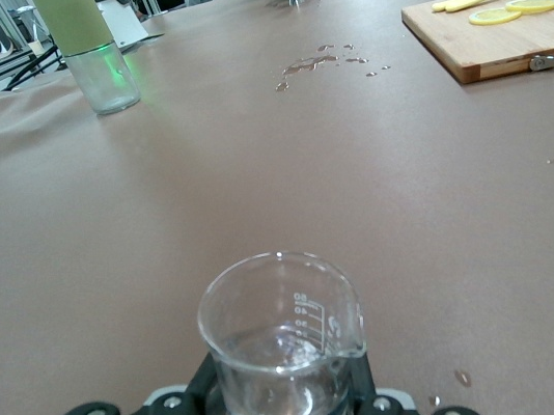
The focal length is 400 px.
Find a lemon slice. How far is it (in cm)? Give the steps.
Pixel: (491, 17)
Edges: (469, 16), (518, 16)
Size in pixels = 518 − 469 = 49 px
Actual size ≈ 5.6 cm
Depth = focal length × actual size ÷ size in pixels = 400 × 5.6 ÷ 49 = 45.7 cm
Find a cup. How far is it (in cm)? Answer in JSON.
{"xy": [280, 317], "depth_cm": 18.1}
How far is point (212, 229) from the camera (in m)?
0.271
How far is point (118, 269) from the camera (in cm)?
25.9
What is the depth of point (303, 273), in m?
0.193
